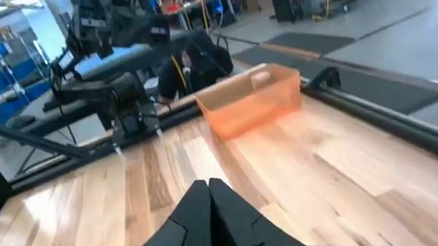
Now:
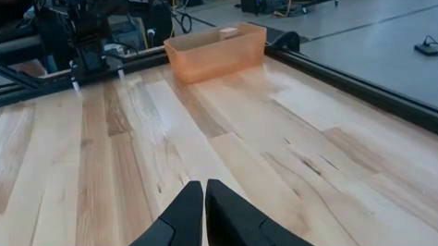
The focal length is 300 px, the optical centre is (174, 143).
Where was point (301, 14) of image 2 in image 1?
[343, 13]
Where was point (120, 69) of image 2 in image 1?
[158, 129]
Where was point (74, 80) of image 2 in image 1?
[116, 146]
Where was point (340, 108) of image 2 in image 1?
[395, 162]
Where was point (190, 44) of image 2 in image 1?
[223, 98]
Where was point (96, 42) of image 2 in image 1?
[132, 105]
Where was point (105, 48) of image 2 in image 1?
[141, 110]
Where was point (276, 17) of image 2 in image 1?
[315, 21]
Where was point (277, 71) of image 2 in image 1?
[317, 115]
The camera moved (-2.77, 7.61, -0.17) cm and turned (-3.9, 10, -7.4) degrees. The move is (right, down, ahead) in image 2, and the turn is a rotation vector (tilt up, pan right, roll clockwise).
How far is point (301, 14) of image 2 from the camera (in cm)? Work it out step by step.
Match in image 1: (343, 13)
Lens distortion: small
With the camera's turn undone = (343, 13) rotated by (3.9, -10, 7.4) degrees = (299, 19)
Disparity in y = 19 - 14 = 5 px, too small to triangulate
Estimated depth ≈ 473.4 cm
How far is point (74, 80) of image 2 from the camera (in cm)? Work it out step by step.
Match in image 1: (116, 146)
Lens distortion: small
With the camera's turn undone = (116, 146) rotated by (3.9, -10, 7.4) degrees = (61, 114)
Disparity in y = 114 - 80 = 34 px
Pixels from centre = 114 - 143 = -29 px
Depth = (focal length × move down - pixels from centre × move ahead) / disparity = (300 × 7.61 - (-29) × (-0.17)) / 34 = (2283 - 4.93) / 34 = 2278.07 / 34 = 67.0 cm
